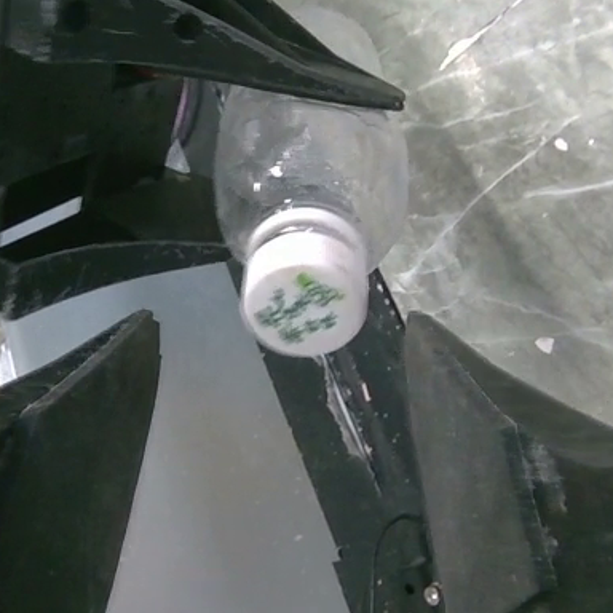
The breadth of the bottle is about 5.5cm.
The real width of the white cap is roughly 2.9cm.
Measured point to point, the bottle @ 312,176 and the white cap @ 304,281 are 3.6cm apart.
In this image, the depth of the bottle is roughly 16.7cm.
